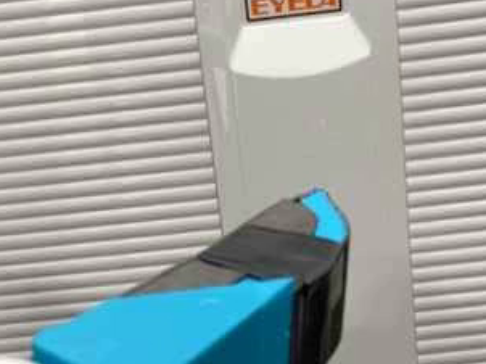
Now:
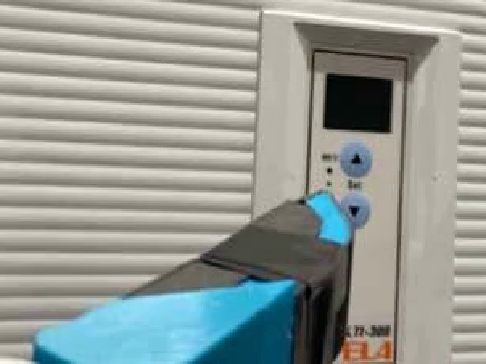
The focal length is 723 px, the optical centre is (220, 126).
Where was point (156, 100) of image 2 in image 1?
out of view
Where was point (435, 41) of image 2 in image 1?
out of view
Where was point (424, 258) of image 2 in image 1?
out of view
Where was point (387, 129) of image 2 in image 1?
out of view
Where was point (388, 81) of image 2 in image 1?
out of view
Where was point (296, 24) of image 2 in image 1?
out of view
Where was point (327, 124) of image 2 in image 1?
out of view
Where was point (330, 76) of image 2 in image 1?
out of view
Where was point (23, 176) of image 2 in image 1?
out of view
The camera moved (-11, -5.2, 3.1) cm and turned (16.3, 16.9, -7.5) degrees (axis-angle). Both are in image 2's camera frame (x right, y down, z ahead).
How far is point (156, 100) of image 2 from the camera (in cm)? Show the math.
Same point in image 1: out of view, so can't triangulate
Estimated depth ≈ 26.2 cm
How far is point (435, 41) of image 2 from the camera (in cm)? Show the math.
Same point in image 1: out of view, so can't triangulate
Estimated depth ≈ 28.8 cm
